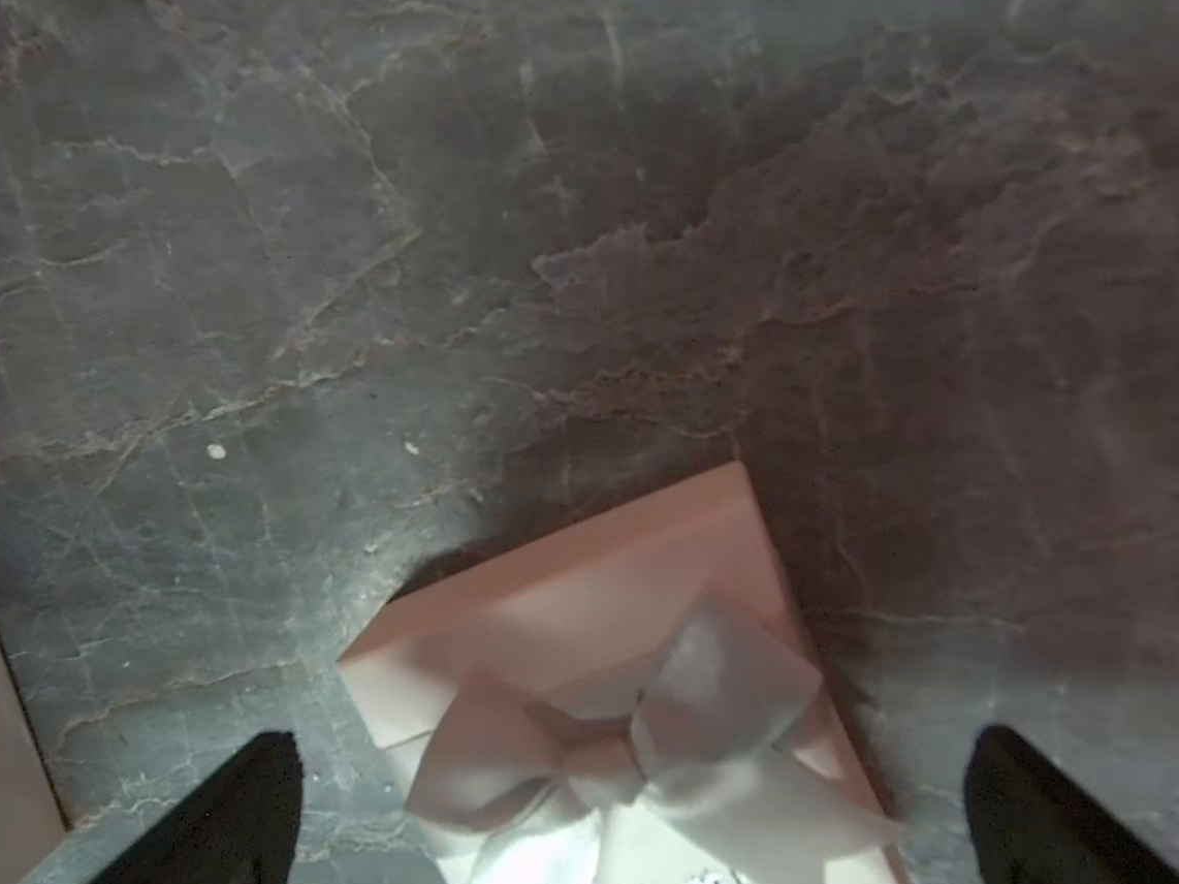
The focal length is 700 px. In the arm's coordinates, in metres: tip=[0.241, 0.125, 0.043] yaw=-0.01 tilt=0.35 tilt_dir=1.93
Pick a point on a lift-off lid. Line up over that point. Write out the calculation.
Lift-off lid: pixel (587, 591)
Where the gripper would land: (635, 728)
Error right in the picture ≈ -0.008 m
Error up in the picture ≈ 0.018 m
Picture right, in the arm's axes = (cos(yaw), sin(yaw)) = (cos(-0.01), sin(-0.01)) = (1.000, -0.010)
Picture up, in the arm's axes = (-sin(yaw), cos(yaw)) = (0.010, 1.000)
Move = error right × picture right + error up × picture up = -0.008 × (1.000, -0.010) + 0.018 × (0.010, 1.000) = (-0.008, 0.018) m
Target = tip + move = (0.241, 0.125) + (-0.008, 0.018) = (0.233, 0.143) m
Distance to move = √((-0.008)² + 0.018²) = 0.01970 m
Lined up before the move (within 0.02 m)? 0.01970 < 0.02, so yes
